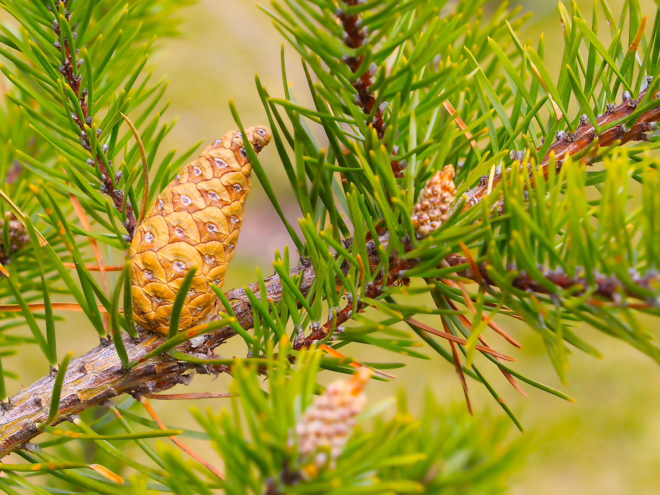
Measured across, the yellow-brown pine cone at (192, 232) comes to 18 mm.
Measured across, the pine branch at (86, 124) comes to 4 mm.
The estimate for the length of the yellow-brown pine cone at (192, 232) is 42 mm.
